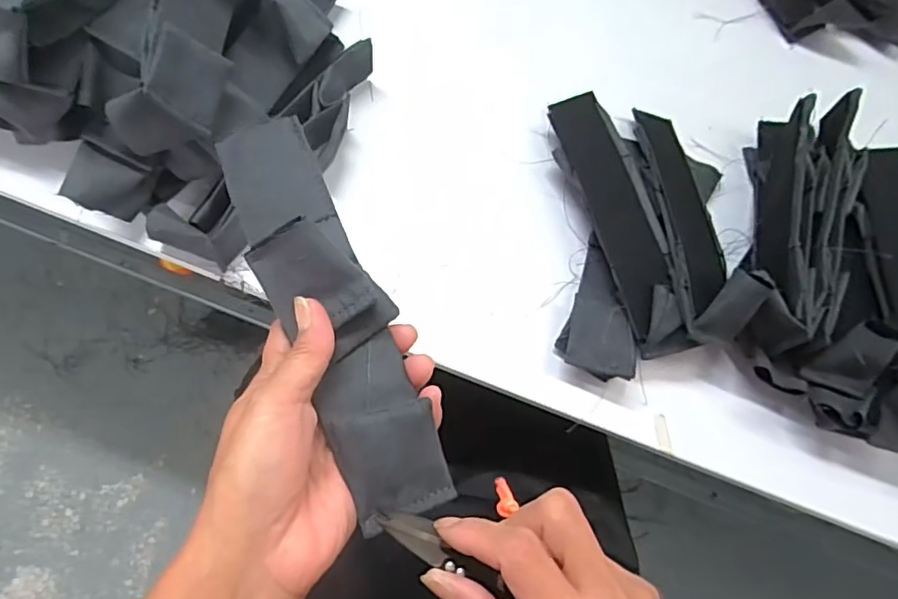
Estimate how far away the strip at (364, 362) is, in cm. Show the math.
Opposite edges: (252, 126), (419, 513)
Actual span ~ 19.2 cm
Apparent span = sqrt((419 - 252)**2 + (513 - 126)**2) = 421 px
Focal length ~ 570 px
Depth = focal length * actual span / apparent span = 570 * 19.2 / 421 = 26.0 cm
